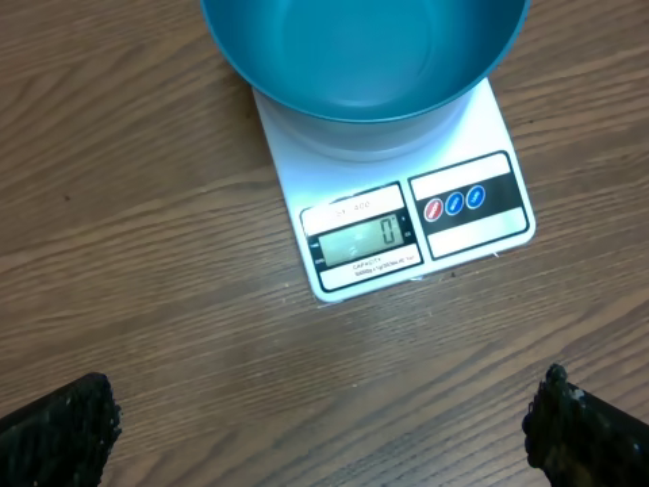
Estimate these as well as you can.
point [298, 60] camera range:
276 mm.
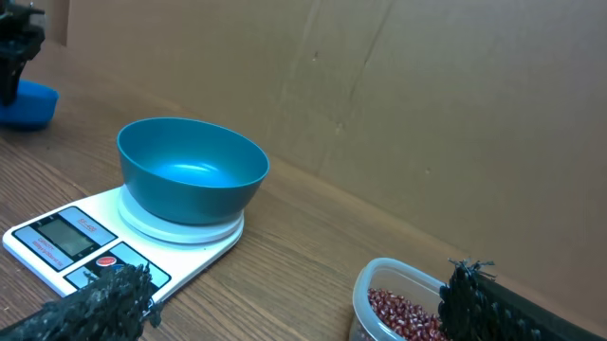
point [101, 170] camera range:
423 mm.
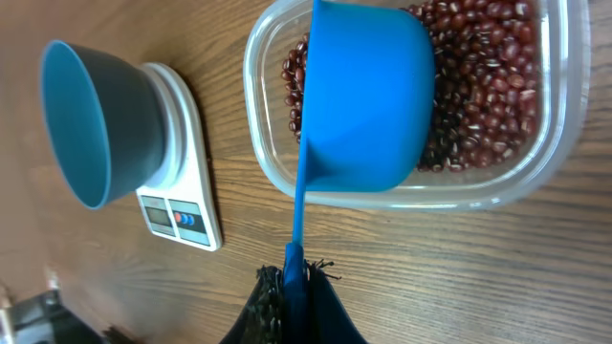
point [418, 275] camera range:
226 mm.
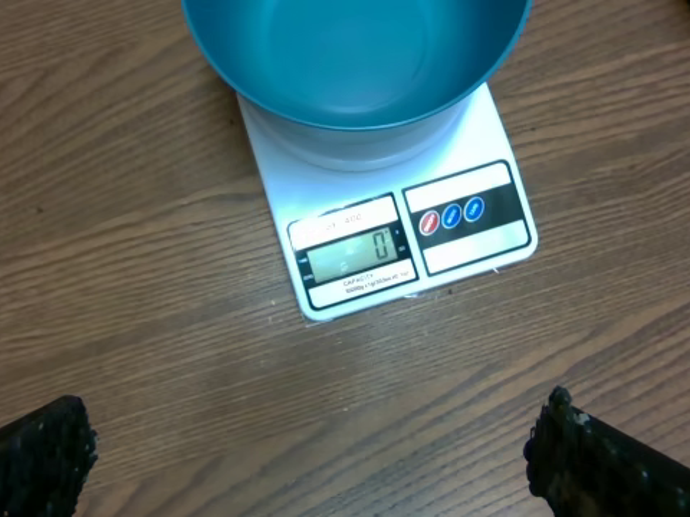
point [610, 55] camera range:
325 mm.
